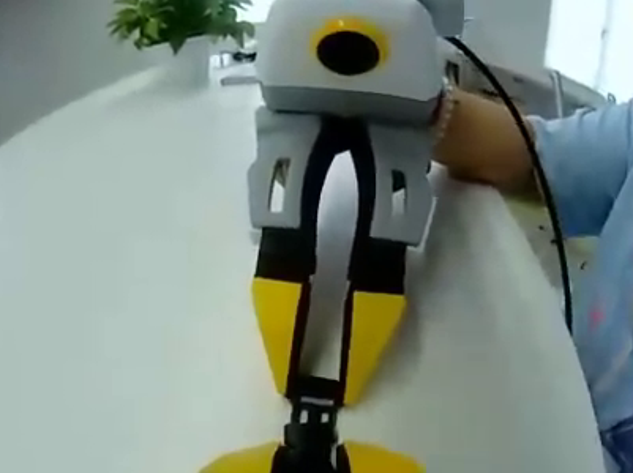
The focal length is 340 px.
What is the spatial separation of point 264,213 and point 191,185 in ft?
0.55

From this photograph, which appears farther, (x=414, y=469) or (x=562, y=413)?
(x=562, y=413)

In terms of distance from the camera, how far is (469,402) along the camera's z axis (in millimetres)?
125

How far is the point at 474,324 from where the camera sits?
0.535 feet

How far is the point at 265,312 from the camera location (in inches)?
5.17

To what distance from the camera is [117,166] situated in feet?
1.09

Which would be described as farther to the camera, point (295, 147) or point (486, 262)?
point (486, 262)

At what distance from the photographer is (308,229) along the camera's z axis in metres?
0.14

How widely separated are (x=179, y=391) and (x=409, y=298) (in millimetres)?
127

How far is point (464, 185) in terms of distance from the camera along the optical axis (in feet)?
0.97

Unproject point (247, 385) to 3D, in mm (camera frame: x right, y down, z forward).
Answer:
(-30, 64, 132)

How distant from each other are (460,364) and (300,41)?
15.7cm

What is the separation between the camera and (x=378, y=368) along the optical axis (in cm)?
14.1

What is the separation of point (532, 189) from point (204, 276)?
0.32 meters

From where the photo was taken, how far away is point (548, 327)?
0.529ft

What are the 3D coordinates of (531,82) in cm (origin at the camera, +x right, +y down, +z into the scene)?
(137.7, -106.5, 168.6)

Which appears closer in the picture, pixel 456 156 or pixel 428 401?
pixel 428 401
